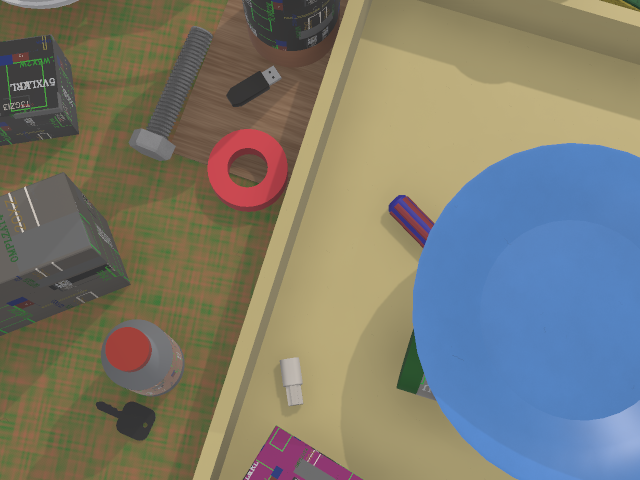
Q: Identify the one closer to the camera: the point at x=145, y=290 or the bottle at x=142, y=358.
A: bottle at x=142, y=358
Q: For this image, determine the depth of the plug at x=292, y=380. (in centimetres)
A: 93.2
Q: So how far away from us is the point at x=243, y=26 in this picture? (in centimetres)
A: 100.3
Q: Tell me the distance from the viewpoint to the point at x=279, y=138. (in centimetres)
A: 98.5
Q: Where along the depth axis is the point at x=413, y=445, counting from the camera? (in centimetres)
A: 93.6
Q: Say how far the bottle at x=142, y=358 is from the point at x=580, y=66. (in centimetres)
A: 43.2
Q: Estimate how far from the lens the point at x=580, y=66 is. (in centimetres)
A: 99.2
